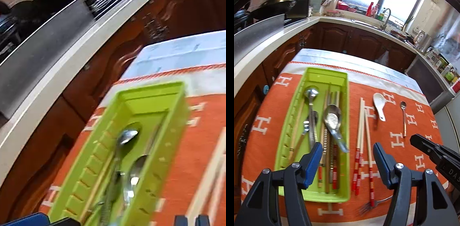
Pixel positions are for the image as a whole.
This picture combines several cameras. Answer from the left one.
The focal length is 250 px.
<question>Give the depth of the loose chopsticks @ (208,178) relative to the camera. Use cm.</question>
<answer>It's 24 cm away.</answer>
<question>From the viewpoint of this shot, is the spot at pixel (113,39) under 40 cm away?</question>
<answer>no</answer>
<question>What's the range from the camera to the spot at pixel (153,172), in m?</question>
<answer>Estimated at 0.25 m.</answer>
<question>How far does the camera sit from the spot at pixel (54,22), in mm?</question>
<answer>Maybe 559 mm.</answer>
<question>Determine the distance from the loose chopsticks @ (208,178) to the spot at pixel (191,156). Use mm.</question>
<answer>Best guess: 41 mm.</answer>
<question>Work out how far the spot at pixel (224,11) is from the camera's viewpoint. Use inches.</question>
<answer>39 in from the camera.</answer>
